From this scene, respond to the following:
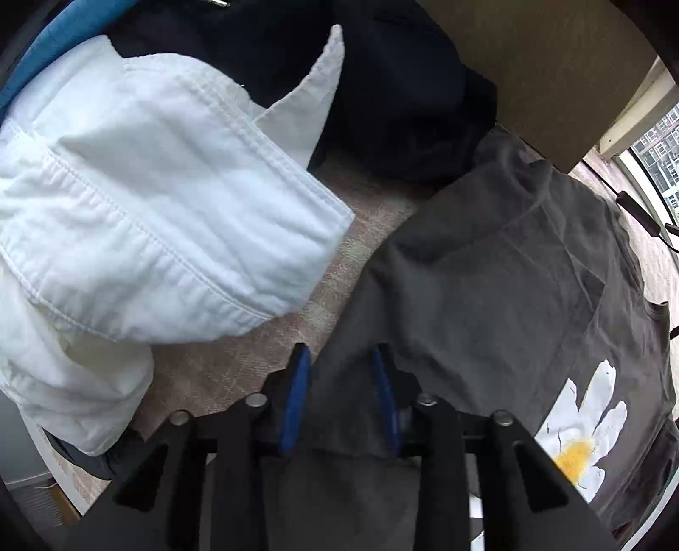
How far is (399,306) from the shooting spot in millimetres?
134

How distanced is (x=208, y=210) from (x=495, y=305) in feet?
0.499

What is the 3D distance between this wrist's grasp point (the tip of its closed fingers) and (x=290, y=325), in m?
0.031

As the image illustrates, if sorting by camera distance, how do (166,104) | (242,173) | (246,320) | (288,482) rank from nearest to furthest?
(166,104), (242,173), (246,320), (288,482)

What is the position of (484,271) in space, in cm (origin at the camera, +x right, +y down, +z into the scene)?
(8.7, -0.7, 14.1)

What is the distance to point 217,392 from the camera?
130mm

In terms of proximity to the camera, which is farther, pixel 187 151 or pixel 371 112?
pixel 371 112

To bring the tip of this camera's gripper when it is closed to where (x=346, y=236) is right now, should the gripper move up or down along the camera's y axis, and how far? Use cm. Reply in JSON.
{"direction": "up", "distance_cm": 6.2}

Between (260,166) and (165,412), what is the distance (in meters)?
0.159

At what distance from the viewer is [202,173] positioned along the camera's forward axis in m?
0.066

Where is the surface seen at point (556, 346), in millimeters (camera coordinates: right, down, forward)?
(147, 43, 129)

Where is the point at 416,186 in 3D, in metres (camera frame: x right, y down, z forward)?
(0.048, -0.060, 0.150)

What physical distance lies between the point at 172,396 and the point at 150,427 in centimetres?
3.6

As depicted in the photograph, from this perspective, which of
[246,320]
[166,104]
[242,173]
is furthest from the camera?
[246,320]

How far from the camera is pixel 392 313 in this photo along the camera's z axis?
135 millimetres

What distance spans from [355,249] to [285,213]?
65 millimetres

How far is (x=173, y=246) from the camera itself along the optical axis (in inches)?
2.53

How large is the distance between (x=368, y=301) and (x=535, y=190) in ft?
0.489

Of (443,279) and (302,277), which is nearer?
(302,277)

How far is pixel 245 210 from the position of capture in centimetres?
7.7

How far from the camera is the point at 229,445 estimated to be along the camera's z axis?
0.169 ft

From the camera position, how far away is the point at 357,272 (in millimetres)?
141

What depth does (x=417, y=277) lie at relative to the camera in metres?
0.138

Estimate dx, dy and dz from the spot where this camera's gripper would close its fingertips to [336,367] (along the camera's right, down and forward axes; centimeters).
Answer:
(-0.3, 0.7, 0.2)

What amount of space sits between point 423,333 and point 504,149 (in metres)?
0.149

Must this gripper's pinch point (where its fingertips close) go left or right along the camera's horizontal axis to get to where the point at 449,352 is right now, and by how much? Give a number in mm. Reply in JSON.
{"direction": "right", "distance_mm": 58}

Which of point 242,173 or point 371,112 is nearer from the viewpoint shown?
point 242,173
